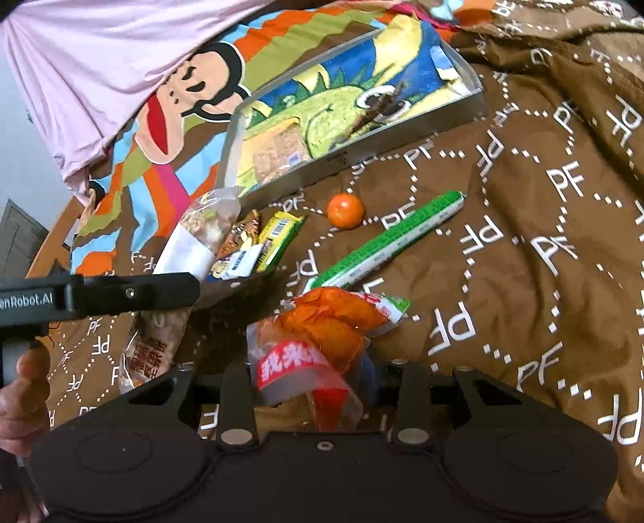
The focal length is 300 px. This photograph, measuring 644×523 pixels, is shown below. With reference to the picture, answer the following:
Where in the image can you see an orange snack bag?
[318, 342]

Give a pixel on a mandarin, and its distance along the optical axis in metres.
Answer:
(345, 210), 0.263 metres

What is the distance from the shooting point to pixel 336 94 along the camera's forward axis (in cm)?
38.1

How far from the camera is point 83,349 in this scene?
337mm

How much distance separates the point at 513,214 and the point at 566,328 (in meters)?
0.081

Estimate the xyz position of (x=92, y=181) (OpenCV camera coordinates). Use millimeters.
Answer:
(-677, -280, 644)

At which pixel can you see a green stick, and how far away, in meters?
(387, 243), 0.208 meters

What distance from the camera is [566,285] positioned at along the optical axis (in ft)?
0.407

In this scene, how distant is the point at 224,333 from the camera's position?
0.860 ft

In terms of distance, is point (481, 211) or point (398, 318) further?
point (481, 211)

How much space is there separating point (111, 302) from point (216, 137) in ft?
1.458

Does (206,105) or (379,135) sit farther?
(206,105)

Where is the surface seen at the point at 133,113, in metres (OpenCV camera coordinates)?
(-0.506, -0.432, 0.582)

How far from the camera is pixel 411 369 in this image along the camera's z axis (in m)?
0.091

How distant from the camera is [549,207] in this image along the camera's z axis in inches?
6.07

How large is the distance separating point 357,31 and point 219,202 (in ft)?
1.461

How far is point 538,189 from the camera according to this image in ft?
0.524

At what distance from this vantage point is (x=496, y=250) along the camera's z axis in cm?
17.2

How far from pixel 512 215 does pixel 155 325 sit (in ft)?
0.744

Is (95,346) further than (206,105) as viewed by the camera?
No
